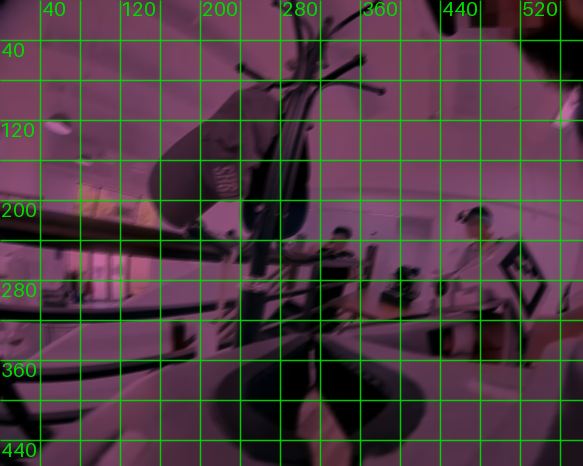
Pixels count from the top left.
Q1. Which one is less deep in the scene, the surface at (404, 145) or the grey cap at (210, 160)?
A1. the grey cap at (210, 160)

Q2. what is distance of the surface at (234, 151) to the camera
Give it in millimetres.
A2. 211 millimeters

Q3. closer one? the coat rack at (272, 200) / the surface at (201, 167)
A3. the surface at (201, 167)

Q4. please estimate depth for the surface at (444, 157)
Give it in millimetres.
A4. 1860 millimeters

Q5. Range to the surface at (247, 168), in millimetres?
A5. 217 millimeters

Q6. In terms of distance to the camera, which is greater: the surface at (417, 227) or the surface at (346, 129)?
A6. the surface at (417, 227)

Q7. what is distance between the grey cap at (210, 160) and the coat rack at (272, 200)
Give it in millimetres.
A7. 110 millimeters

